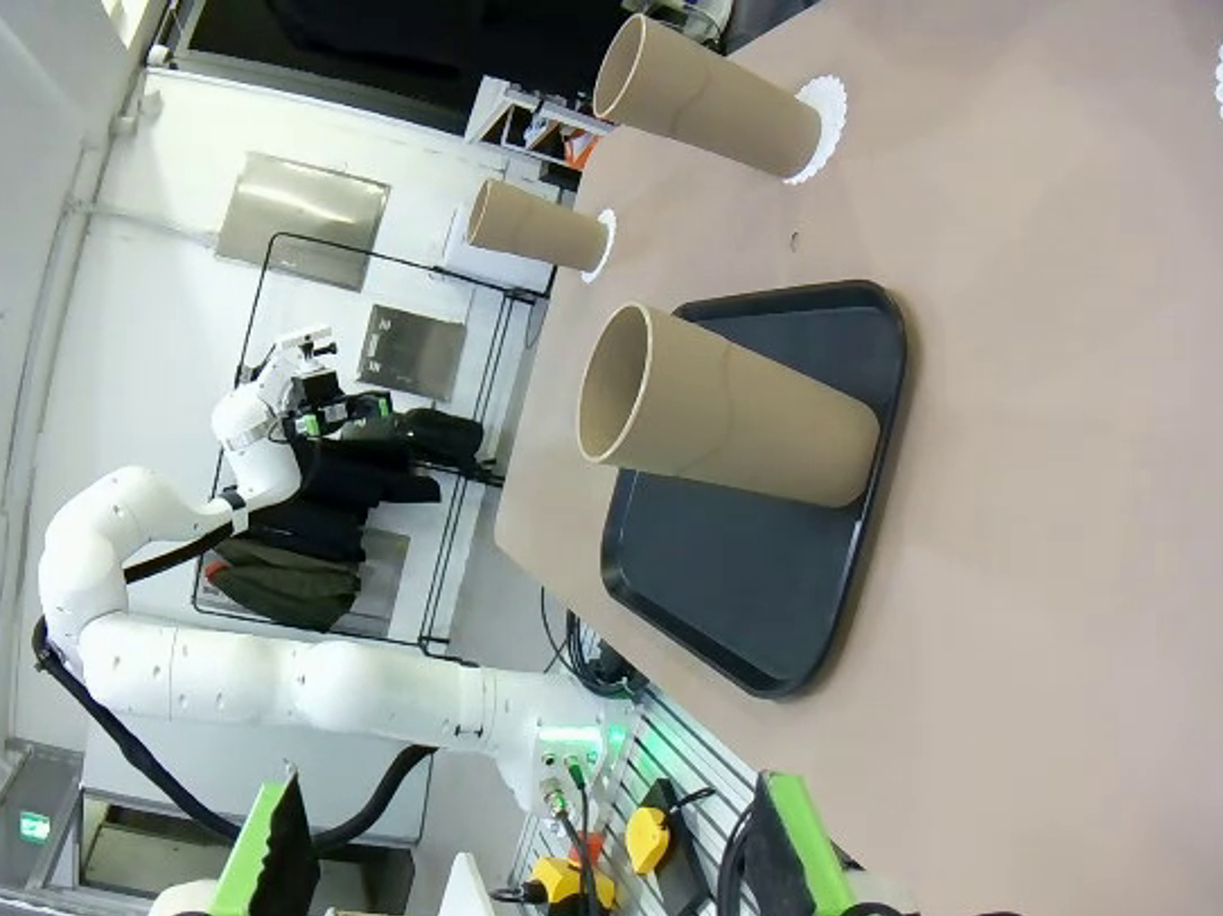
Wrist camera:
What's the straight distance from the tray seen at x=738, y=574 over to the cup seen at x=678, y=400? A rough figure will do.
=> 21 cm
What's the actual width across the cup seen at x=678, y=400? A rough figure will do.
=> 7 cm
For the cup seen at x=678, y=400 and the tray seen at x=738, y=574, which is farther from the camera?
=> the tray
